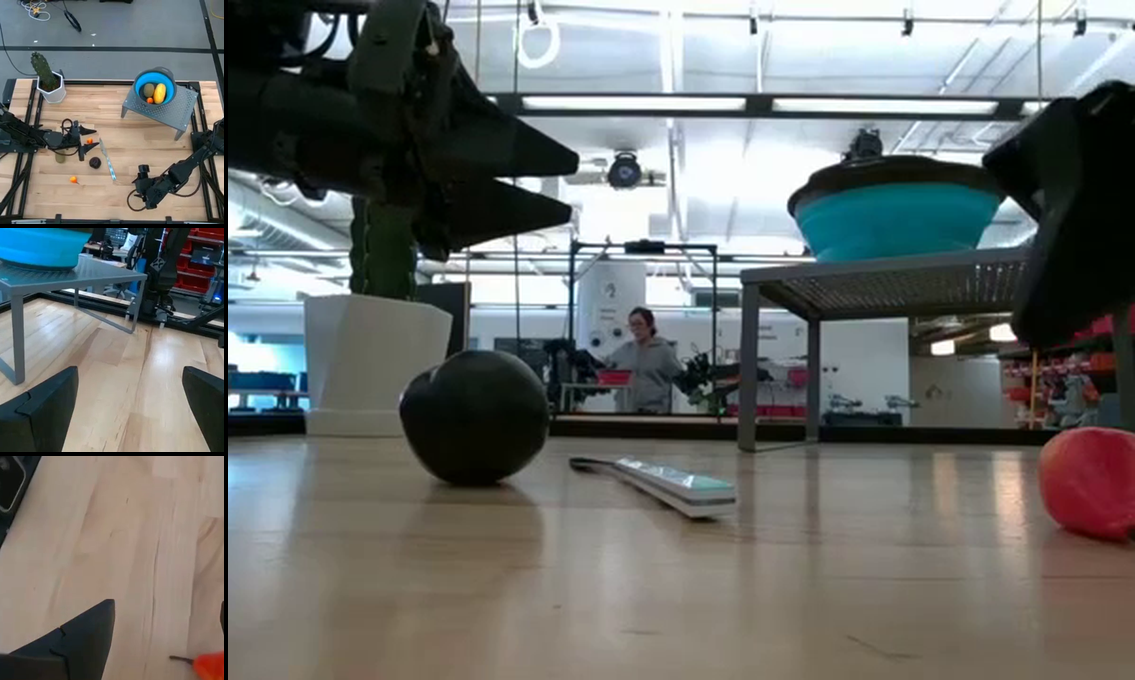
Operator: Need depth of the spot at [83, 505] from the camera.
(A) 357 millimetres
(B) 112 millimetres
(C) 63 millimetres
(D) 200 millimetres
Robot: (D) 200 millimetres
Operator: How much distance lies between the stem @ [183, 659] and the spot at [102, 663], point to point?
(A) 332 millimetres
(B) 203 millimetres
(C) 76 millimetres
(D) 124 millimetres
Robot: (C) 76 millimetres
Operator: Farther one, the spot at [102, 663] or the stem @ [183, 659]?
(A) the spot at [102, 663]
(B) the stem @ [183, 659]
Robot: (B) the stem @ [183, 659]
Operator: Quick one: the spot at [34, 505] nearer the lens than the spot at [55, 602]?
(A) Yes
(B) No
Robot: (B) No
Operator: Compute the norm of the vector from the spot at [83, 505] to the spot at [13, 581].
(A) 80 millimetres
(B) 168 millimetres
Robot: (A) 80 millimetres
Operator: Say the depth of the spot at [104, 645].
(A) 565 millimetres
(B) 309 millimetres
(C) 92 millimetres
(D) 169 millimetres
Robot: (C) 92 millimetres
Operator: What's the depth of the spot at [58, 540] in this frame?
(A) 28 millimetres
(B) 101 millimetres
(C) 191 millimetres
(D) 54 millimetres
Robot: (C) 191 millimetres
